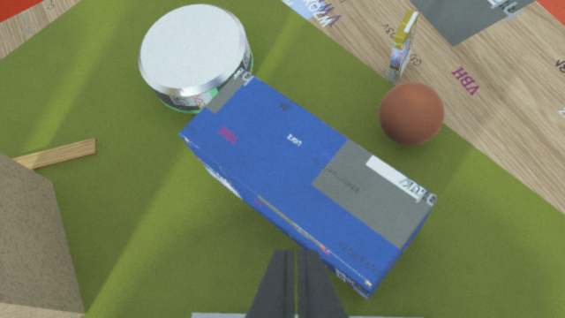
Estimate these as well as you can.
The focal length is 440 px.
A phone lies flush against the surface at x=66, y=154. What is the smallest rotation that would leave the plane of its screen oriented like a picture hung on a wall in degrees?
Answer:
89
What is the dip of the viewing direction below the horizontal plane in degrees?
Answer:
65
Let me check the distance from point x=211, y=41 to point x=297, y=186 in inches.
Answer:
5.9
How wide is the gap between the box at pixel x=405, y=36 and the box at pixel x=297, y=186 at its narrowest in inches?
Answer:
3.2
